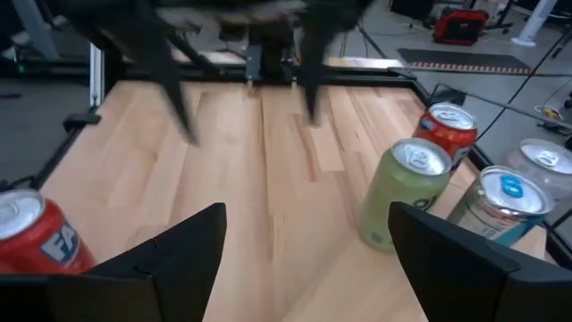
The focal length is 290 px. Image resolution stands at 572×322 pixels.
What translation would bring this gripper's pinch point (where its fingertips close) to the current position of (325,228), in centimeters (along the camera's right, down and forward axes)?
(4.9, 7.3, 30.0)

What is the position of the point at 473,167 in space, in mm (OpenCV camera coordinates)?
(353, 8, 535)

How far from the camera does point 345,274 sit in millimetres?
311

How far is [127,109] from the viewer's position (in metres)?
0.592

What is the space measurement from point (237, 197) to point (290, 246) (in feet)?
0.375

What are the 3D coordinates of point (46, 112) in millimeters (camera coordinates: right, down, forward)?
(-471, -101, 568)

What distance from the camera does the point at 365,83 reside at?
751mm

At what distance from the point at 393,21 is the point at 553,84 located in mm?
2112

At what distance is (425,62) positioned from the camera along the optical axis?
3.125 meters

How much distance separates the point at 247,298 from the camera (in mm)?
327

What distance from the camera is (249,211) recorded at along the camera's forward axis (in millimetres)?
421

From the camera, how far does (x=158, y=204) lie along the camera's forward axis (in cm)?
41.8

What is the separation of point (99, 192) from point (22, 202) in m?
0.174

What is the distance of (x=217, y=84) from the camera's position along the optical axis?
2.295ft

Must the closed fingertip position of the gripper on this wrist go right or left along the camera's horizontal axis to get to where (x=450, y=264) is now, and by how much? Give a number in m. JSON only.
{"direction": "right", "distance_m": 0.032}

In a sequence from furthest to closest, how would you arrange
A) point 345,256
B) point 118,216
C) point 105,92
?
point 105,92
point 118,216
point 345,256

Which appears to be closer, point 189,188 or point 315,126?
point 189,188

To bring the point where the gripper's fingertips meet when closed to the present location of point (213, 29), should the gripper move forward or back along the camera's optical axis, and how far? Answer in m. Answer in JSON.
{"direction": "forward", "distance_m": 0.086}

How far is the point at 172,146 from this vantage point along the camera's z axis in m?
0.516

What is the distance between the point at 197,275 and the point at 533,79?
4.038 metres

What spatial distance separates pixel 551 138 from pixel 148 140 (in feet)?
9.358

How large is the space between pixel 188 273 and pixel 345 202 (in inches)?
15.55

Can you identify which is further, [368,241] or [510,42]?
[510,42]

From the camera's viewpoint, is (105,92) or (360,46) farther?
(360,46)

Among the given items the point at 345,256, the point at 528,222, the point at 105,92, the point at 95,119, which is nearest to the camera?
the point at 528,222

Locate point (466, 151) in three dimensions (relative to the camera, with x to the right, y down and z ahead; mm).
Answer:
(216, -14, 339)

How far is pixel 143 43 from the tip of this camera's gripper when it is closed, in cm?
14.0
